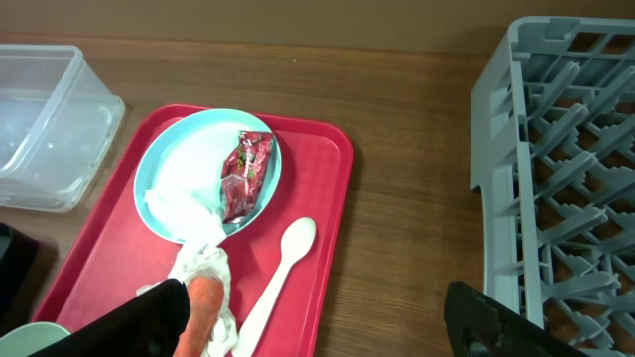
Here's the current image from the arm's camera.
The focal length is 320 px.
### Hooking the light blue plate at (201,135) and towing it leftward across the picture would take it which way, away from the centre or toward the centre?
away from the centre

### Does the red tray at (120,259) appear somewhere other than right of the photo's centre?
yes

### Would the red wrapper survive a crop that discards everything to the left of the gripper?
no

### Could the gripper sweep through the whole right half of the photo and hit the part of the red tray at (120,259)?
no

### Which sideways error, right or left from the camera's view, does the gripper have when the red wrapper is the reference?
right

